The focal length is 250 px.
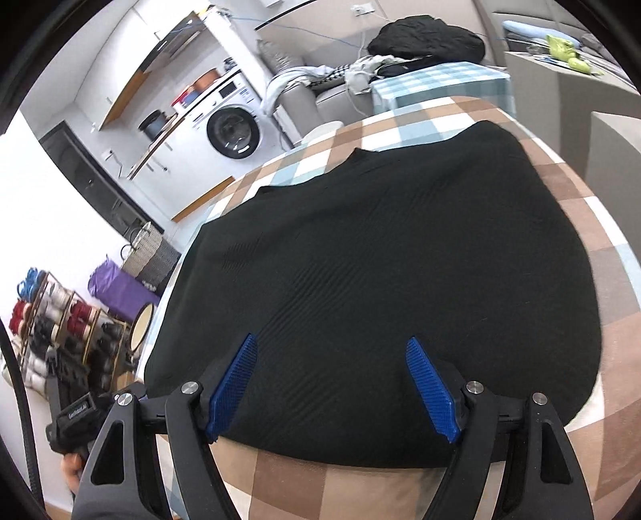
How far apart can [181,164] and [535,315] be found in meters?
2.758

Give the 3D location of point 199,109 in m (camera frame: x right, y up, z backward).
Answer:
(-1.125, 1.434, -1.540)

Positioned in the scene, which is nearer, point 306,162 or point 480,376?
point 480,376

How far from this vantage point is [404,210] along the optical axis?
22.4 centimetres

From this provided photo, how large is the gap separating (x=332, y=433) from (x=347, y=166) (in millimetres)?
327

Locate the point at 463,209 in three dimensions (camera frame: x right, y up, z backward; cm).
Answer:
(12.0, 6.0, -19.4)

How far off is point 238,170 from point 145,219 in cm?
144.1

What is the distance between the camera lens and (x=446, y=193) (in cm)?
21.3

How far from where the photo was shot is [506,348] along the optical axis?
0.121m

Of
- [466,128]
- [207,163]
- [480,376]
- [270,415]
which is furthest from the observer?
[207,163]

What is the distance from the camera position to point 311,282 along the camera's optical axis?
22.6cm

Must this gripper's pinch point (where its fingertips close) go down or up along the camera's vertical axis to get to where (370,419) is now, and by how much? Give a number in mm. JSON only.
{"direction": "down", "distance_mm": 55}

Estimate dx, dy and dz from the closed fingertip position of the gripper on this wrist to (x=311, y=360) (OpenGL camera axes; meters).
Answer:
(-0.015, -0.029, -0.052)

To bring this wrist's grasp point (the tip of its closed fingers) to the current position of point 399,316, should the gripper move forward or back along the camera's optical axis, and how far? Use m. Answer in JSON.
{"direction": "forward", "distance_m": 0.040}

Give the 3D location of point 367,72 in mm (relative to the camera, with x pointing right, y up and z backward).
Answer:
(235, 1283, -1142)

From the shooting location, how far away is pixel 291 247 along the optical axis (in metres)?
0.275

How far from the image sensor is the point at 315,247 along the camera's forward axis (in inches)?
9.95

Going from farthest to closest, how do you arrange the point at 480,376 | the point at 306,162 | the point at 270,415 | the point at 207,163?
the point at 207,163 > the point at 306,162 > the point at 270,415 > the point at 480,376

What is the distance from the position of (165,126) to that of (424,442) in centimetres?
280.2

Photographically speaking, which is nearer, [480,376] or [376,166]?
[480,376]

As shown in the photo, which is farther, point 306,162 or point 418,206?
point 306,162

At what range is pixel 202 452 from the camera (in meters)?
0.044

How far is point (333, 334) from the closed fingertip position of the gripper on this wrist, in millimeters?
57

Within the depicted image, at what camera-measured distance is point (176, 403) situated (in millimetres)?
60

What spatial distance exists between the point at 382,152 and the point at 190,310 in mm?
354

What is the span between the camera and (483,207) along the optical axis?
0.182 metres

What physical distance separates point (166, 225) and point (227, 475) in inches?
126.08
